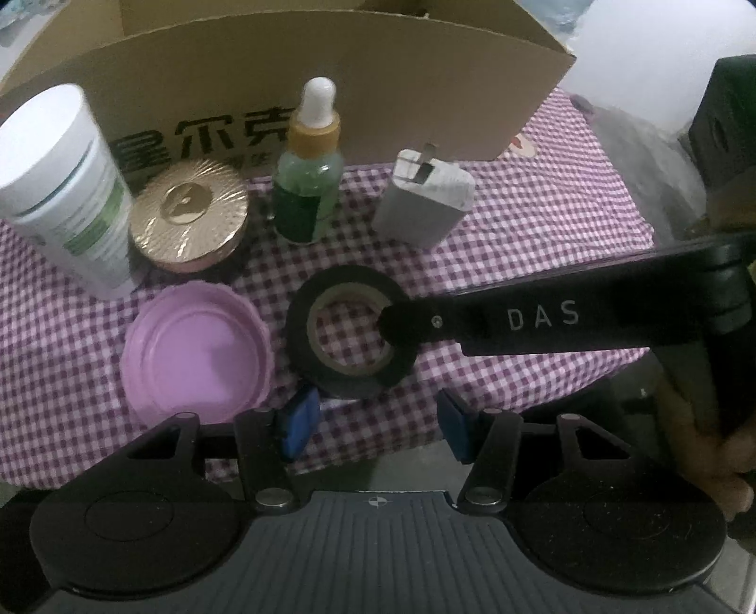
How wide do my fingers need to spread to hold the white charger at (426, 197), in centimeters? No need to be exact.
Around 4 cm, I'd say.

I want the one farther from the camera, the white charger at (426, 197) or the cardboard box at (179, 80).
My answer is the white charger.

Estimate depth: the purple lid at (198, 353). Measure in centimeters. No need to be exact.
Looks like 15 cm.

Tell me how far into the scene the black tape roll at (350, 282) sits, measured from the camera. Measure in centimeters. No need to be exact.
17 cm or so.

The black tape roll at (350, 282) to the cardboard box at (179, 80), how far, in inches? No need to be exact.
Roughly 5 in.

